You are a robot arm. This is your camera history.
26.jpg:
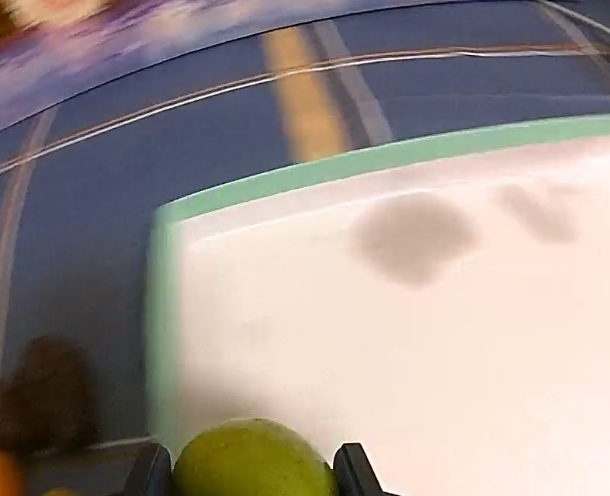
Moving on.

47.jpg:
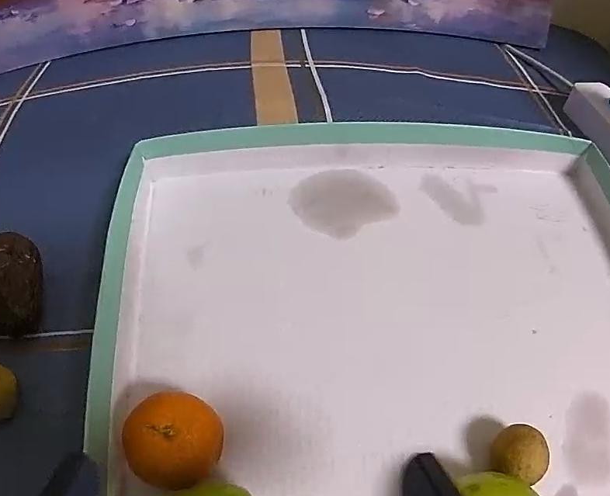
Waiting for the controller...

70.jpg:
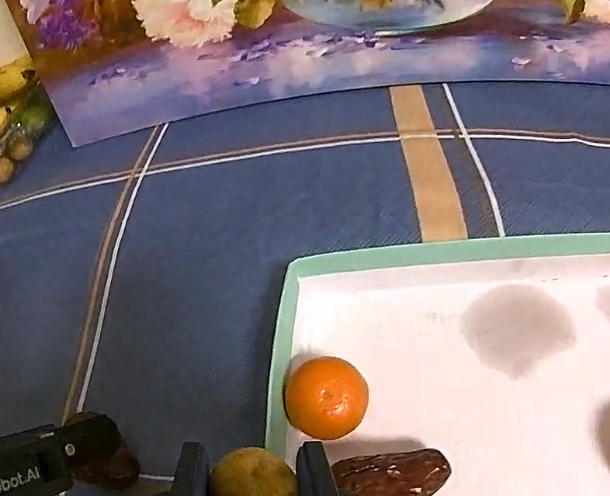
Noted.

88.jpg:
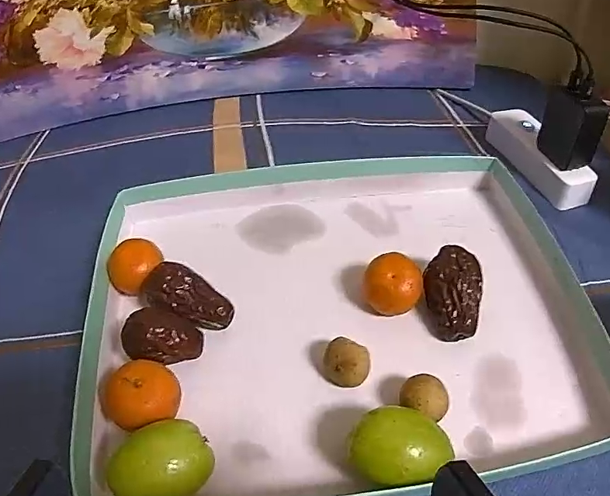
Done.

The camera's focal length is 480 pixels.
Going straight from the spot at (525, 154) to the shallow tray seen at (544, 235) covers 12.7 centimetres.
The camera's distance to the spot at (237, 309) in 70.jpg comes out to 25.5 centimetres.
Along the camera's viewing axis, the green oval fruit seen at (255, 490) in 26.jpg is 8.9 centimetres out.
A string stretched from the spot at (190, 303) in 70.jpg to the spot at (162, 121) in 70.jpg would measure 20.6 centimetres.
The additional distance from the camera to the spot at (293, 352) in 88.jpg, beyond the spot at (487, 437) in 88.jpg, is 3.7 centimetres.
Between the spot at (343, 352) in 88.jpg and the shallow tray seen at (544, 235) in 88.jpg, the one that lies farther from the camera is the shallow tray seen at (544, 235) in 88.jpg.
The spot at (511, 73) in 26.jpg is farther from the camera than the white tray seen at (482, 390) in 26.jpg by 11.2 centimetres.
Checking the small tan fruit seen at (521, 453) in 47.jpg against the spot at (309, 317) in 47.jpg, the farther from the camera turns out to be the spot at (309, 317) in 47.jpg.
